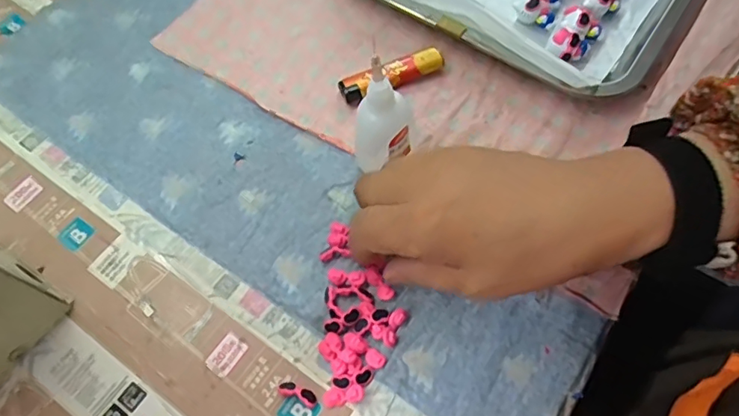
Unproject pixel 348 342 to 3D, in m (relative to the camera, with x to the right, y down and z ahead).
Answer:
(-0.013, 0.079, 0.311)

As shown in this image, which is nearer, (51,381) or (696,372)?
(51,381)

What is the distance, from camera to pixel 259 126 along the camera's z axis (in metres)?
0.39

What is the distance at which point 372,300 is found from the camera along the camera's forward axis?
0.33 metres

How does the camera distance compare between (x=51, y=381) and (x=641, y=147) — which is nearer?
(x=641, y=147)

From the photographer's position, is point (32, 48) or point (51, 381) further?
point (32, 48)

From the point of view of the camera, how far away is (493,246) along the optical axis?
248 mm

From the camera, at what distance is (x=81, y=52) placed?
0.42 meters

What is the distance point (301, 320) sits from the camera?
1.062ft

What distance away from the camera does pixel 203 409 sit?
0.993 ft

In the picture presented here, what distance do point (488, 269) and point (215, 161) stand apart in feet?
0.70

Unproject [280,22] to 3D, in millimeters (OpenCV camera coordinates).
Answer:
(-73, -152, 431)

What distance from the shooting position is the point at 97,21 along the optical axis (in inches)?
17.08

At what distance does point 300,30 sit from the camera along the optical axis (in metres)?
0.43

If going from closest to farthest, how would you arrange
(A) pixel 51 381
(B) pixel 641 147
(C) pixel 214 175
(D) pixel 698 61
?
(B) pixel 641 147 → (A) pixel 51 381 → (C) pixel 214 175 → (D) pixel 698 61

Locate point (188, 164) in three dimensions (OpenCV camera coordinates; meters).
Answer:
(-0.128, -0.031, 0.372)

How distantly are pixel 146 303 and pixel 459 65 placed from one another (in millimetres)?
278

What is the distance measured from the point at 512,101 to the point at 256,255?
218mm

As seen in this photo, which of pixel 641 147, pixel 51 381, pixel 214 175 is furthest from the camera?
pixel 214 175

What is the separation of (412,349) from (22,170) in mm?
302

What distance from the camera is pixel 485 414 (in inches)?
11.71

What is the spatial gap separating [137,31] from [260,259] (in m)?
0.23

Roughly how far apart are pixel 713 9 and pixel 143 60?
1.474 ft
